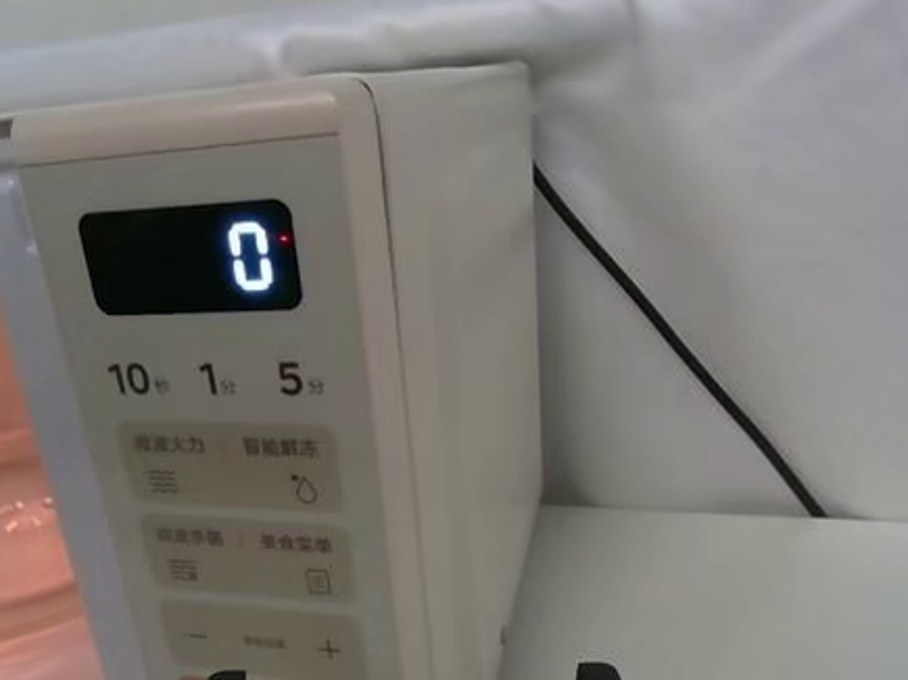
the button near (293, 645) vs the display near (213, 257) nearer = display
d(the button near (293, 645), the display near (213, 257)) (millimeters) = 104
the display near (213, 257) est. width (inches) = 1
